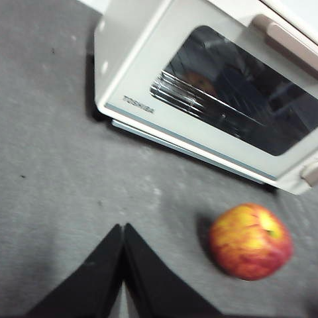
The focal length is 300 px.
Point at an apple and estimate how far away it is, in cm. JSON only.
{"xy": [250, 242], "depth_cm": 28.3}
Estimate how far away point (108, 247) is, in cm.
10.8
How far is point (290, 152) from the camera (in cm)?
42.5
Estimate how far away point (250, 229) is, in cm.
28.8
